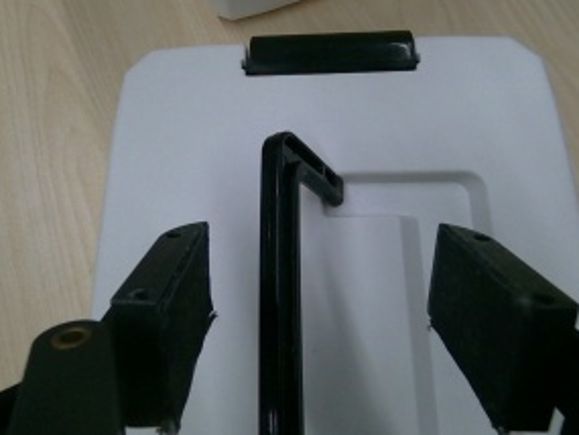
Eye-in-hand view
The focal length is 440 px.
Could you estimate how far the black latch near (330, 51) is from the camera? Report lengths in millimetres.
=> 179
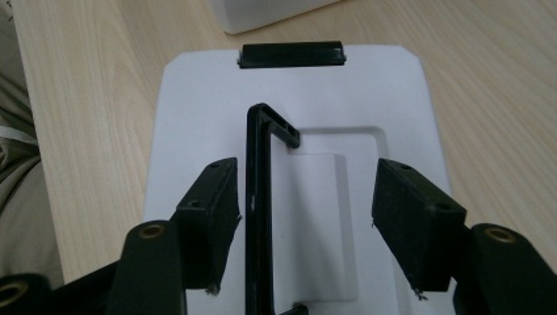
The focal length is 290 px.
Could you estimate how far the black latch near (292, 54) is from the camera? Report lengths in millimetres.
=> 187
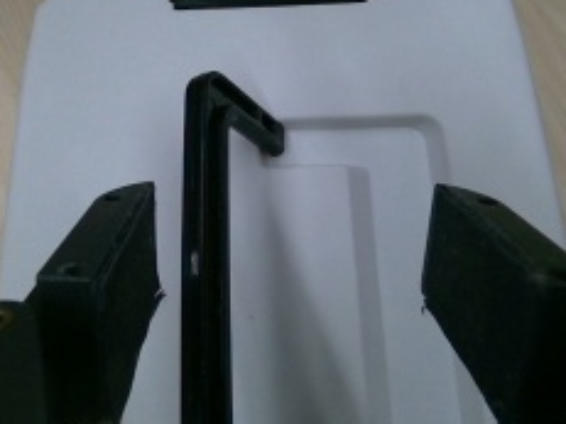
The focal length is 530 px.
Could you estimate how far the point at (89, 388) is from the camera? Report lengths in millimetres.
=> 75
